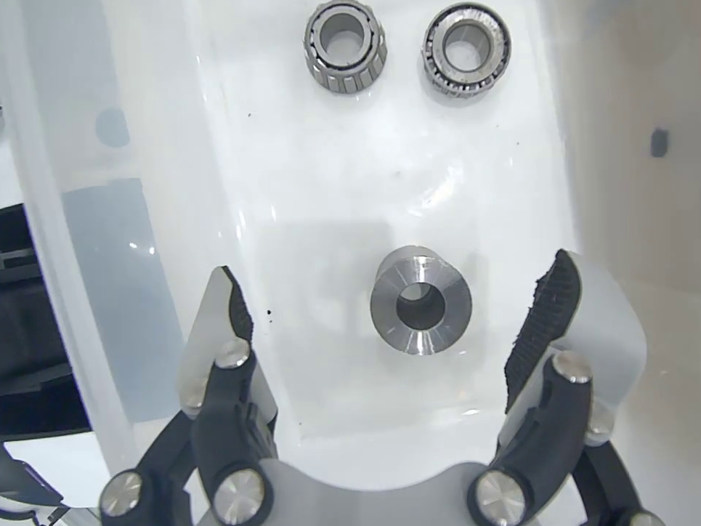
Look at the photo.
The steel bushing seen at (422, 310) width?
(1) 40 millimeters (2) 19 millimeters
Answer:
1
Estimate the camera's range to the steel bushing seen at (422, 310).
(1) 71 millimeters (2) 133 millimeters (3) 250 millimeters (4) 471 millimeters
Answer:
2
